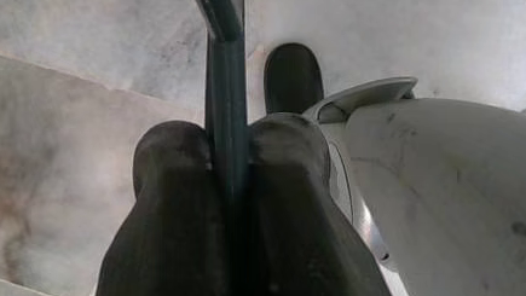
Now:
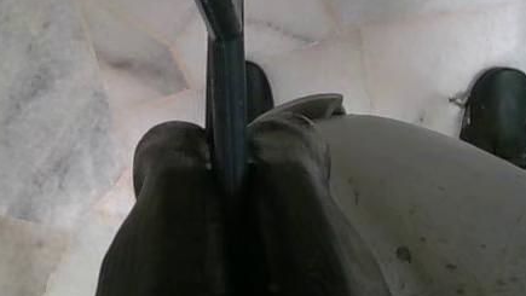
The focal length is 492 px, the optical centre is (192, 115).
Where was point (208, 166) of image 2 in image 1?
on the gripper
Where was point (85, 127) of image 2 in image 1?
out of view
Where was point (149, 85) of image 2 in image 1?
out of view
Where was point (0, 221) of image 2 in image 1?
[123, 96]
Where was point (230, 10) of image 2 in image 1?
on the gripper
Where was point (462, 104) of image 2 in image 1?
out of view
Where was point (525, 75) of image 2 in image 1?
out of view
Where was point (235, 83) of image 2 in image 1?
on the gripper
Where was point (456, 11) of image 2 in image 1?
out of view
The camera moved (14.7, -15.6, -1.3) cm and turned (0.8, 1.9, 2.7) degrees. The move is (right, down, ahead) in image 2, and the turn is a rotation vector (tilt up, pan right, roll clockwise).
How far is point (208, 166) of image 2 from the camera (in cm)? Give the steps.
Same point in image 1: it moves with the camera, so can't triangulate
Depth by eye ≈ 7.9 cm
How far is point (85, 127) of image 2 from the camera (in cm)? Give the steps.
Same point in image 1: out of view, so can't triangulate
Depth by eye ≈ 63.5 cm
